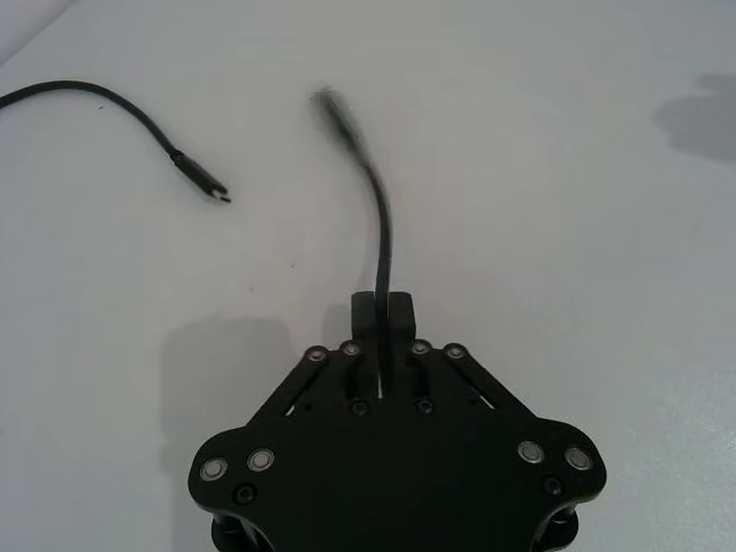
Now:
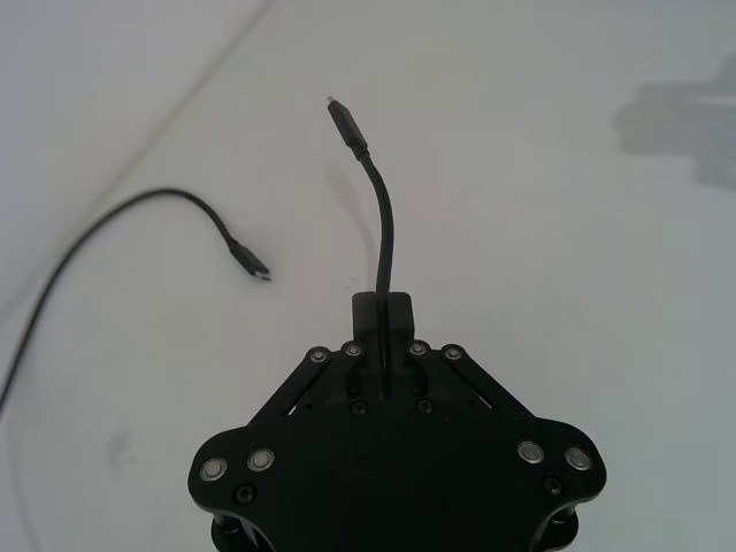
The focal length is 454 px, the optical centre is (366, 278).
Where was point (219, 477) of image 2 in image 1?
on the gripper
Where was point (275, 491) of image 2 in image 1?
on the gripper
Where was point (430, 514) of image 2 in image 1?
on the gripper
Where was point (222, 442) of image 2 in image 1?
on the gripper
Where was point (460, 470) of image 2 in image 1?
on the gripper
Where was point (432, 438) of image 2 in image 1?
on the gripper
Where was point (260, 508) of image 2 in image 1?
on the gripper
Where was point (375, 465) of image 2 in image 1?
on the gripper
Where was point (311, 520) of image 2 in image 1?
on the gripper
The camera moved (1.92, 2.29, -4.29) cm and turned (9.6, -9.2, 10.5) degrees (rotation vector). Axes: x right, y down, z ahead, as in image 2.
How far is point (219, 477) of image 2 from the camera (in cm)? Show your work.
Match in image 1: it moves with the camera, so can't triangulate
Depth by eye: about 9.7 cm
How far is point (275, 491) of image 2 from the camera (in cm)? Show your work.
Match in image 1: it moves with the camera, so can't triangulate
Depth by eye: about 9.2 cm
